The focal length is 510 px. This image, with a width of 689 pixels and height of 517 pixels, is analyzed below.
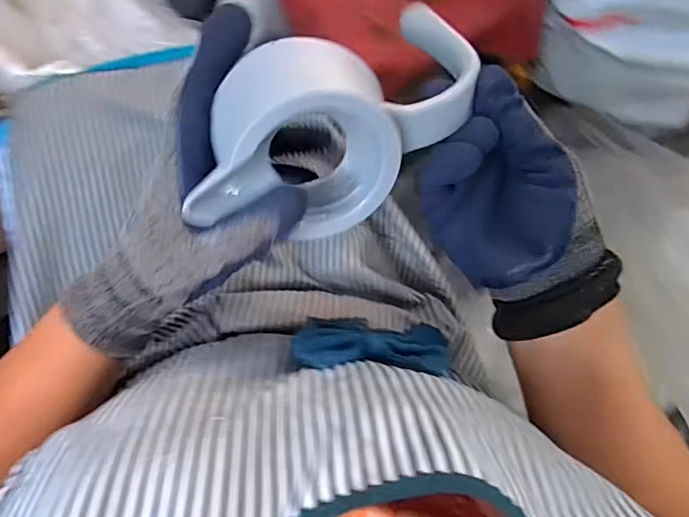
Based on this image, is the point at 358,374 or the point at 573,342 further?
the point at 573,342

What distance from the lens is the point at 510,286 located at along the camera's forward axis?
0.924 feet

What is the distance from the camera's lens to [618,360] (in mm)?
294

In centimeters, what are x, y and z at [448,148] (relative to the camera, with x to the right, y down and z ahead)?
(5.4, -5.8, 26.6)

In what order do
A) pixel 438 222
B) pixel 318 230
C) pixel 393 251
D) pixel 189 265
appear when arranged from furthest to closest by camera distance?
pixel 393 251 > pixel 438 222 > pixel 318 230 > pixel 189 265

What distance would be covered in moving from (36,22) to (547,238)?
0.60m

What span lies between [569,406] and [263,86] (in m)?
0.24

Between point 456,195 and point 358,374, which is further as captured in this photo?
point 456,195

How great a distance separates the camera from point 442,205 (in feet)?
0.99

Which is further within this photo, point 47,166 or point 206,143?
point 47,166

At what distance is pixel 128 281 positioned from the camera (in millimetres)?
263

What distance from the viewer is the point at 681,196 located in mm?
576

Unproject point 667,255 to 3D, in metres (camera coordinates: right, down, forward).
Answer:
(0.353, -0.005, 0.581)

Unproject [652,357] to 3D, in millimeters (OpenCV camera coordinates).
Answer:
(339, 108, 595)

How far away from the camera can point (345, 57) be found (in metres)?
0.26

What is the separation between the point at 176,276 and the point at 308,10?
341 mm

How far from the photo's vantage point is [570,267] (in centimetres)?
27.0

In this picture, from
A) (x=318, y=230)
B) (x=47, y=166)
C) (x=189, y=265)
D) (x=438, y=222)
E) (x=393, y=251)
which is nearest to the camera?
(x=189, y=265)

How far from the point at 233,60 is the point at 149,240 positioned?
10.0cm

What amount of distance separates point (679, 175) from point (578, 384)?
41.2cm

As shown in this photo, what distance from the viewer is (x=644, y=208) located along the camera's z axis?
596mm

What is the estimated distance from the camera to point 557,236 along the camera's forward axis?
0.27 metres

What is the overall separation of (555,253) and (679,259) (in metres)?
0.39
